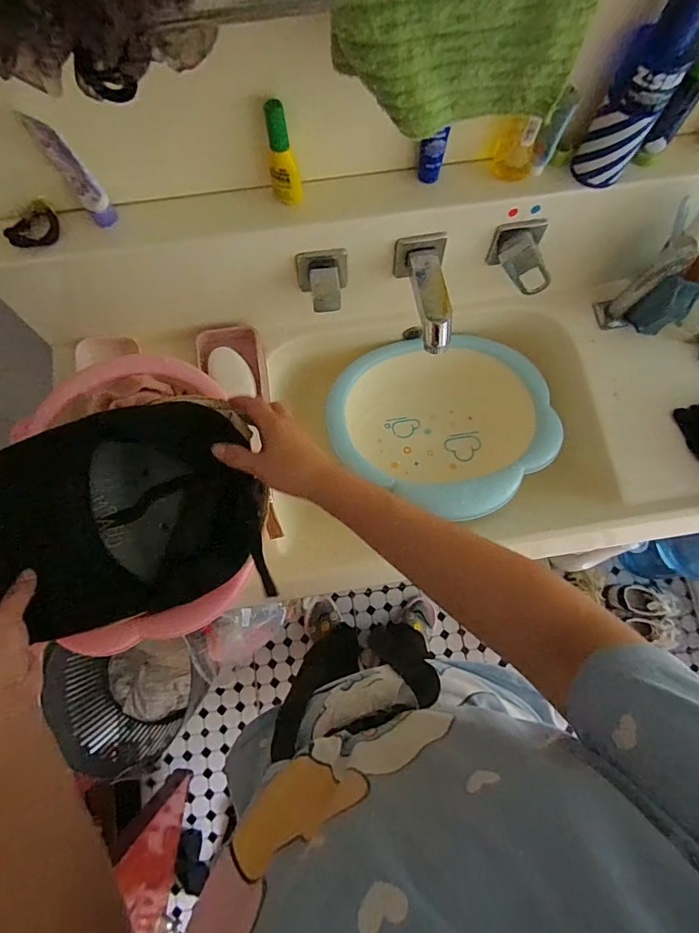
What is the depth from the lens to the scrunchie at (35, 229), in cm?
48.0
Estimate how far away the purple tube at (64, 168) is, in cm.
44.8
